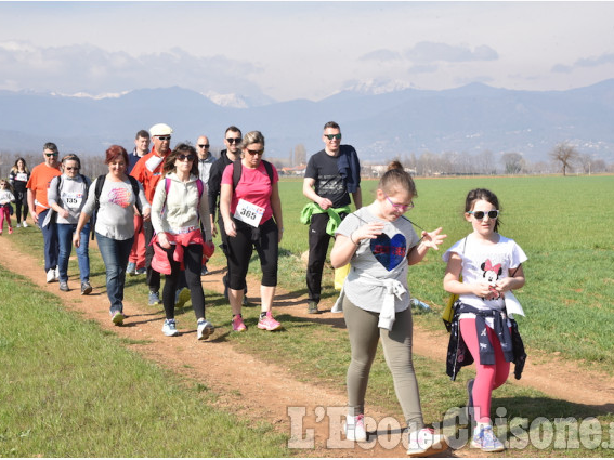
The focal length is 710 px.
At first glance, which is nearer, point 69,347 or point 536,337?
point 69,347

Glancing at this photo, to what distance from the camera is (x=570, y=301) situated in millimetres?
13218

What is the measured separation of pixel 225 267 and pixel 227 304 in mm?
3668

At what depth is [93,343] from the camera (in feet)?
26.9

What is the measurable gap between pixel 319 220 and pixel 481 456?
17.2 feet

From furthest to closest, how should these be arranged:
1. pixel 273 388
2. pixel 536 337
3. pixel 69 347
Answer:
pixel 536 337 > pixel 69 347 > pixel 273 388

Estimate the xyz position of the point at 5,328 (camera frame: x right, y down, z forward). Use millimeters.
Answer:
(-3781, 1237, 8952)

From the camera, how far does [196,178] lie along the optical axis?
8.77m

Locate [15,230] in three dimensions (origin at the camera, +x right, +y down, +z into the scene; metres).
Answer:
(-9.39, 0.00, 22.97)

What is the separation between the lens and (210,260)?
15553mm

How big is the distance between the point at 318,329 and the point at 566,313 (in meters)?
4.55

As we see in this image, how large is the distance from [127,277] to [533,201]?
40.4 metres

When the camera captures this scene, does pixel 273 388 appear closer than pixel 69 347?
Yes

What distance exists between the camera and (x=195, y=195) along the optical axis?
864 cm

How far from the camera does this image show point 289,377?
7.13 m

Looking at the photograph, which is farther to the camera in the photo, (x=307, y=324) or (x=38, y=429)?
(x=307, y=324)

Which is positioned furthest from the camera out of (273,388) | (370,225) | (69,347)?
(69,347)

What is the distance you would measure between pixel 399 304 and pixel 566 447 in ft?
5.30

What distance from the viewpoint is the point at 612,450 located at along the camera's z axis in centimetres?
520

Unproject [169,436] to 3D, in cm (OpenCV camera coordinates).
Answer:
(-103, 156, 537)

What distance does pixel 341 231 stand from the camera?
512 cm

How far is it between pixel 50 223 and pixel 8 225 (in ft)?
39.6

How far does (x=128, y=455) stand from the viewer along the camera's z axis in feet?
16.6
